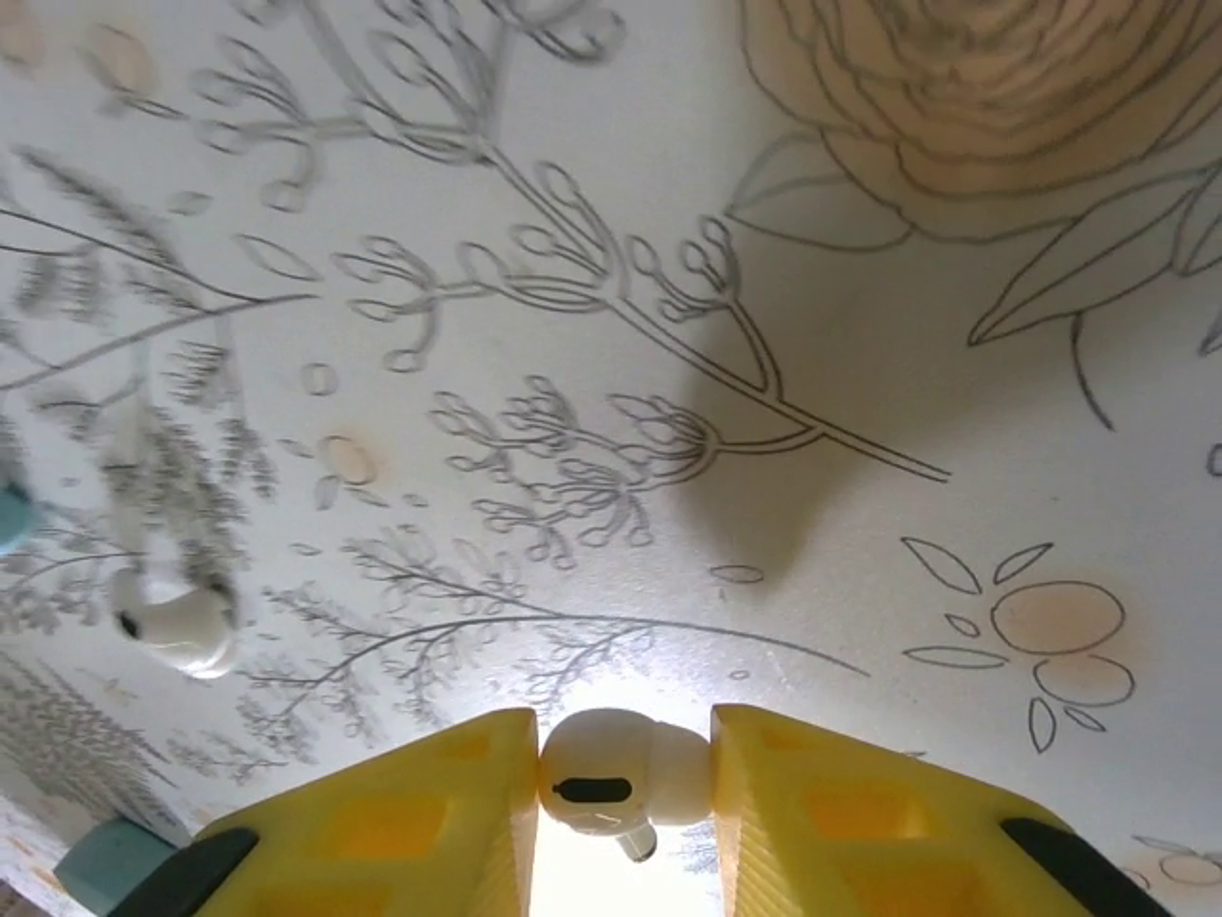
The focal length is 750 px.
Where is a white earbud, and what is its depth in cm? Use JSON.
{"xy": [621, 772], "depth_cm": 9.1}
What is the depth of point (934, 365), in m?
0.070
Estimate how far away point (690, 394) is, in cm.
8.2
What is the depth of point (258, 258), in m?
0.093
